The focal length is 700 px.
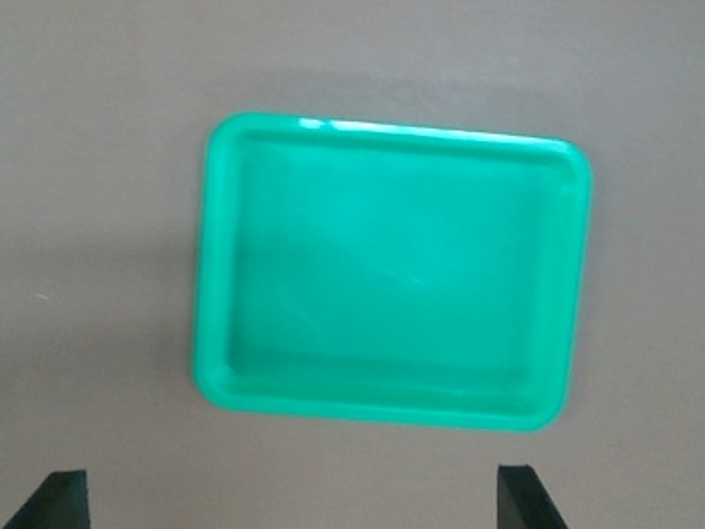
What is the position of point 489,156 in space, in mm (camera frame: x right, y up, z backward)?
(121, 97, -613)

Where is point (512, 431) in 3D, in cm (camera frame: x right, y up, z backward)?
(14.9, -15.6, -65.9)

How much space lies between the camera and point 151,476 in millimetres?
658

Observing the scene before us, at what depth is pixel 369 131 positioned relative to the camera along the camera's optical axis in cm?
59.8

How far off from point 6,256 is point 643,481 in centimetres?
63.0

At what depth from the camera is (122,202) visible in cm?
61.6

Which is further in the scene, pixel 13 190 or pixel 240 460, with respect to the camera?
pixel 240 460

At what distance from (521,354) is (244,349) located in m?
0.26

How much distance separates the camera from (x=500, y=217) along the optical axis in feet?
2.06

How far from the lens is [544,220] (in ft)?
2.06

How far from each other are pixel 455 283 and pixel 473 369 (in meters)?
0.08

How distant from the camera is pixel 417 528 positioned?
0.67m

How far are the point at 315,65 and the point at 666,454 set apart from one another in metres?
0.49

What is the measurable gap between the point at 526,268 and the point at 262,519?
34.3cm

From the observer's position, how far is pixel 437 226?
62.7 centimetres

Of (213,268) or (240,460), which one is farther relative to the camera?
(240,460)

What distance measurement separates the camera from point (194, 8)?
0.59m

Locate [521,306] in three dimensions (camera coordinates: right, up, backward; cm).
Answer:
(15.5, -3.8, -64.1)

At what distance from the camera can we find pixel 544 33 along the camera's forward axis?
0.60 meters

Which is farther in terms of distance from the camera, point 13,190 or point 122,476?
point 122,476

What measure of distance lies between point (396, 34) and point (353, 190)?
142mm
